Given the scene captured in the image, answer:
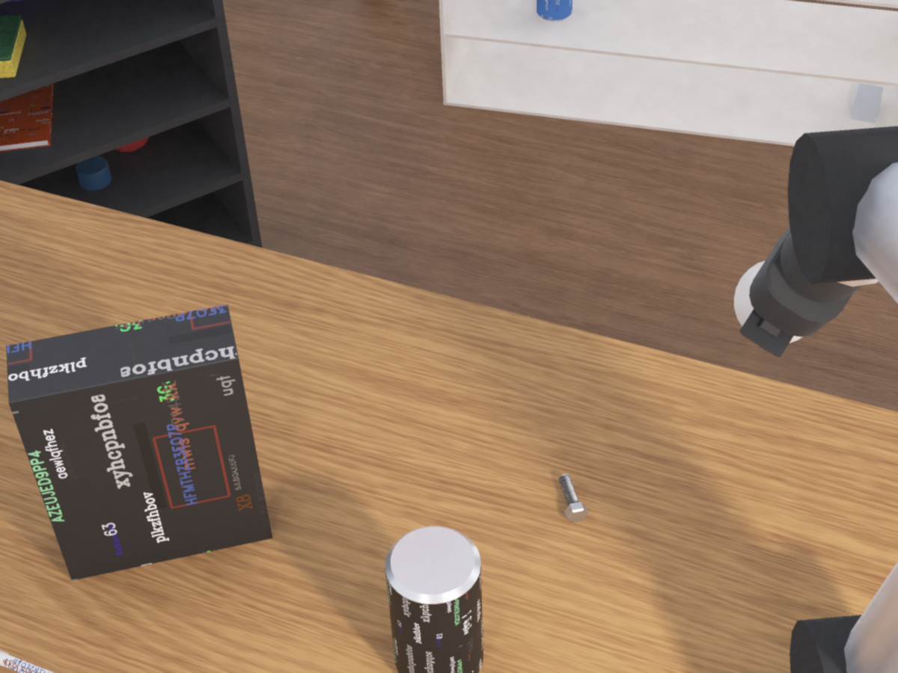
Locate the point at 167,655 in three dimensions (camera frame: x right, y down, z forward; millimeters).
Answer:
(-212, 240, 1125)

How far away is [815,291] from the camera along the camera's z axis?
101.5 centimetres

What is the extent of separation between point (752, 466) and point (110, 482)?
0.52 meters

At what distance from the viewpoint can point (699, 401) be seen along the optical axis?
1.29 meters

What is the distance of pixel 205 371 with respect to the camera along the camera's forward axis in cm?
105.5

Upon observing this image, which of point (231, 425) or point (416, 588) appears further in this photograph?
point (231, 425)

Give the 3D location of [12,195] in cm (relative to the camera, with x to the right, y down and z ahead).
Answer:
(-44.4, -14.3, 152.1)

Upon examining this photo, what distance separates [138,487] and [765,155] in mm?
1839

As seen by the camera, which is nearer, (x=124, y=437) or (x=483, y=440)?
(x=124, y=437)

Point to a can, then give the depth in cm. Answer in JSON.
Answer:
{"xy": [435, 601], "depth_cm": 100.8}

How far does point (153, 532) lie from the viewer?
116.0 cm

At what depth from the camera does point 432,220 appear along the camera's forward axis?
8.575ft

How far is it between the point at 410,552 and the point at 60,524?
0.28m

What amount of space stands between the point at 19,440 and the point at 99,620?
0.696ft

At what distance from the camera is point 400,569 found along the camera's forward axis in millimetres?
1024

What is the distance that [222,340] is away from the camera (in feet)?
3.50

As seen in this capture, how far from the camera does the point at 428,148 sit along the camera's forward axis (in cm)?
276.0

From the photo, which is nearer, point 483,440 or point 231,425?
point 231,425
